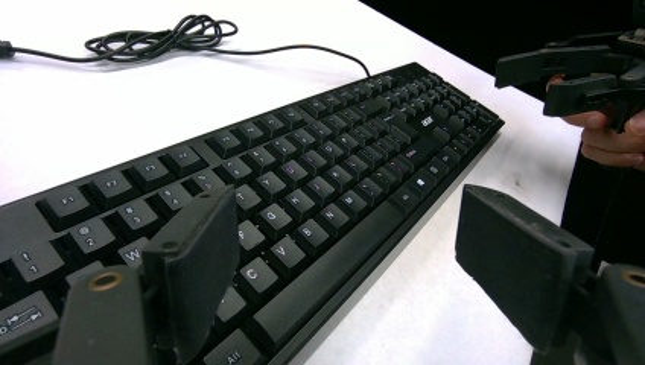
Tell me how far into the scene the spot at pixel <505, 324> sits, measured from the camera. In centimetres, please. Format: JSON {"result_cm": 19.4}
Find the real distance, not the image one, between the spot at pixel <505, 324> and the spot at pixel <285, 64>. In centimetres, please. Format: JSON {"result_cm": 29.2}
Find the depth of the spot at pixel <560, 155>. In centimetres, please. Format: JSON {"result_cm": 38.1}
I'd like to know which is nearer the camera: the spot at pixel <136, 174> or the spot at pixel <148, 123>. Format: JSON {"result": "spot at pixel <136, 174>"}
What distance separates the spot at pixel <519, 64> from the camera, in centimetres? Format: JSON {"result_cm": 28.1}
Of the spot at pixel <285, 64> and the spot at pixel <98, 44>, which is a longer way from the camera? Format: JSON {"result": "spot at pixel <285, 64>"}
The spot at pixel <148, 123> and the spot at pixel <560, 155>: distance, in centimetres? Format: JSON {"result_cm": 42.6}
